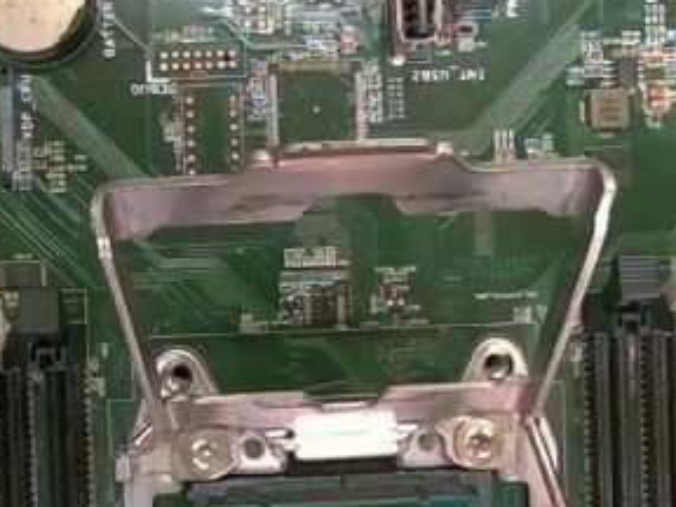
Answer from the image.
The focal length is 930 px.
[request] What's the range from the camera to the surface at x=111, y=10? A rough figure will do.
[reply] about 16 centimeters
[request] Tell me the distance from the viewpoint to the surface at x=616, y=198. A rough figure will do.
[reply] about 17 centimeters
[request] Where along the depth axis is the surface at x=172, y=203, counting from the camera? A rough figure will do.
[reply] about 16 centimeters
[request] Does the surface at x=160, y=203 lie beyond 7 centimeters of the camera? Return a boolean.
[reply] true
[request] Estimate, in the real 3D scene, the distance from the surface at x=599, y=214 to the surface at x=353, y=315. A rough figure will do.
[reply] about 5 centimeters
[request] How far is the surface at x=616, y=198 to the surface at x=172, y=203? A rough figure will do.
[reply] about 8 centimeters
